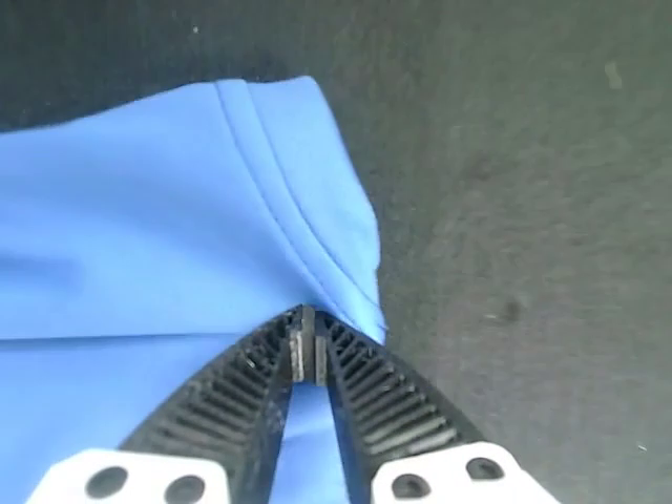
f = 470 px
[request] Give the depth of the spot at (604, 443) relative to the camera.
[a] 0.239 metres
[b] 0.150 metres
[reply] b
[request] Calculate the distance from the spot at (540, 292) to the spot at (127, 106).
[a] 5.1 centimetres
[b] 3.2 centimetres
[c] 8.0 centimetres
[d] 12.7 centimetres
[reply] d
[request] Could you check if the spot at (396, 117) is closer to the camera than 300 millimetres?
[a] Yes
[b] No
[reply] a
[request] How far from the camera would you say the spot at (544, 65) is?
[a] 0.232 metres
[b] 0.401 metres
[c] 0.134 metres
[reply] c
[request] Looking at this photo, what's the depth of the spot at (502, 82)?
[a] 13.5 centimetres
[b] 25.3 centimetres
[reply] a
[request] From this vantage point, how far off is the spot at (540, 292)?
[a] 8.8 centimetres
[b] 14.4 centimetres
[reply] b
